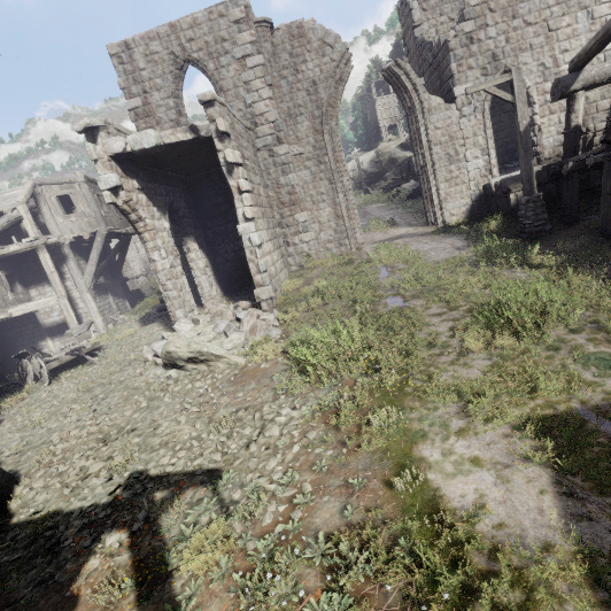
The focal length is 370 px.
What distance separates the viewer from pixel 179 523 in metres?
4.60

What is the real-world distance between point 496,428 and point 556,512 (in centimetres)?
117

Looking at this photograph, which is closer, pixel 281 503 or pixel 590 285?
pixel 281 503

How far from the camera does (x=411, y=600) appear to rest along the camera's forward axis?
3043 mm

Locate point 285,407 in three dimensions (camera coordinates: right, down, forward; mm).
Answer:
(-348, 1767, 6332)

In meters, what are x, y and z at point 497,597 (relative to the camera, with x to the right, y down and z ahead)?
(1.48, 2.25, 2.76)

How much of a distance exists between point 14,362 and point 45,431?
14469mm

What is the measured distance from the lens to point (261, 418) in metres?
6.31

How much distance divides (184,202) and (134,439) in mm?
10670

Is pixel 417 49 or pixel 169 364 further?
pixel 417 49

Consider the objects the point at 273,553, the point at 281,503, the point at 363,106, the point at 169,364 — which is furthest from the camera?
the point at 363,106

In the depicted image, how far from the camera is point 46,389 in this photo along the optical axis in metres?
12.3

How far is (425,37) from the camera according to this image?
17.7m

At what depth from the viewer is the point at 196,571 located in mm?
3763

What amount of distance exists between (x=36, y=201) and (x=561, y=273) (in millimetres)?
22353

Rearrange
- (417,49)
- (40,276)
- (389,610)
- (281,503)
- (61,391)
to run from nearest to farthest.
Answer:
(389,610) < (281,503) < (61,391) < (417,49) < (40,276)

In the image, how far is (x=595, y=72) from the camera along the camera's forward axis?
33.4 feet

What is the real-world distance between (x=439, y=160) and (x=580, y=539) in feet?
50.4

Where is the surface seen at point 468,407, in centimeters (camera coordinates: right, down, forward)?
(221, 139, 494)

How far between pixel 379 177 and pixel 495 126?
96.8ft

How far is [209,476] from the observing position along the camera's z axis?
5290 mm

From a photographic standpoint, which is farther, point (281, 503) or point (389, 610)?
point (281, 503)

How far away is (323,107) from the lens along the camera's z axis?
1519cm
